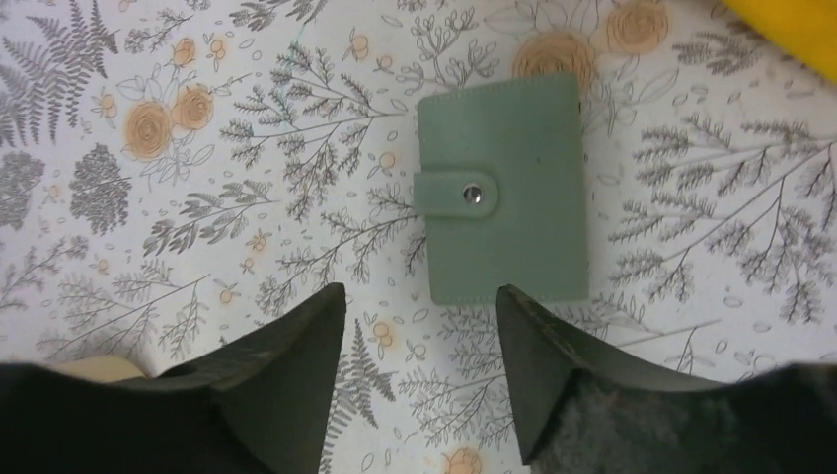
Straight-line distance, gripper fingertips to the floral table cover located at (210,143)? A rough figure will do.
20 cm
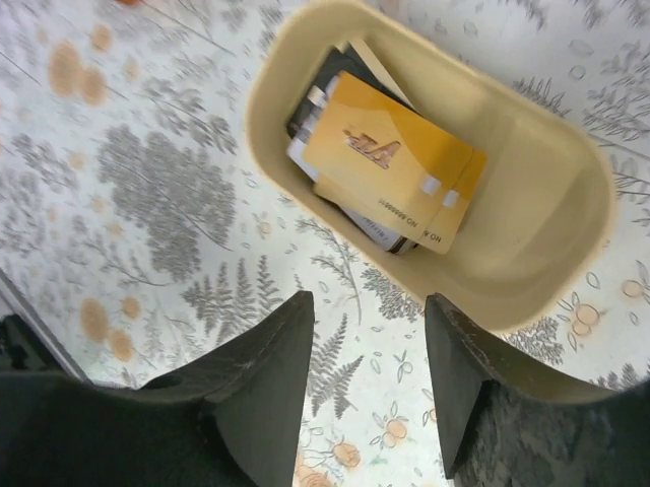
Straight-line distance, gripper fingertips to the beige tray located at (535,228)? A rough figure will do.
11 cm
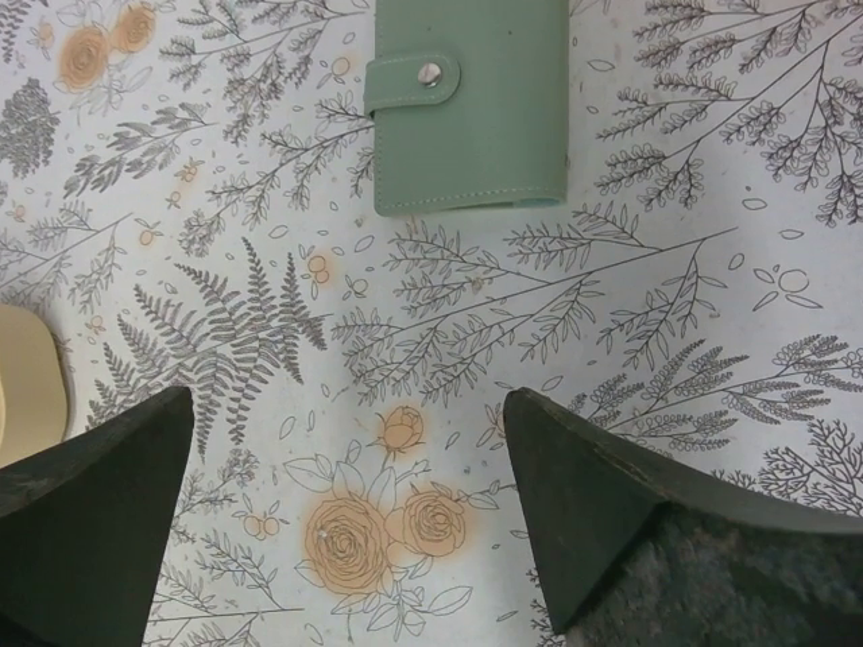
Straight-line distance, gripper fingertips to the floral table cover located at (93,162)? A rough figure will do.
26 cm
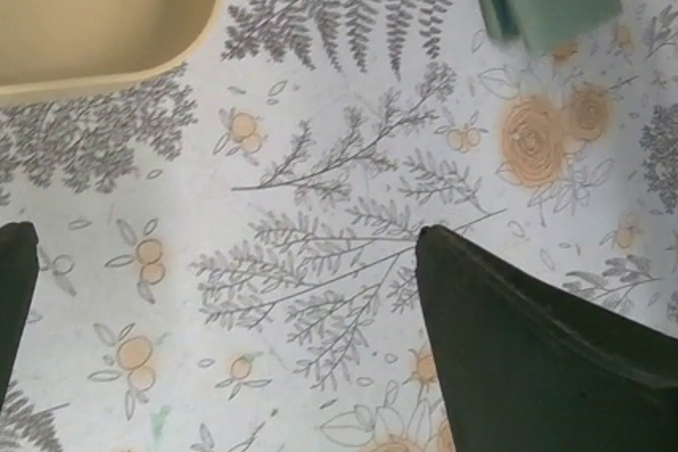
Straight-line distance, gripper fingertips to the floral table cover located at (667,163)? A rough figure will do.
32 cm
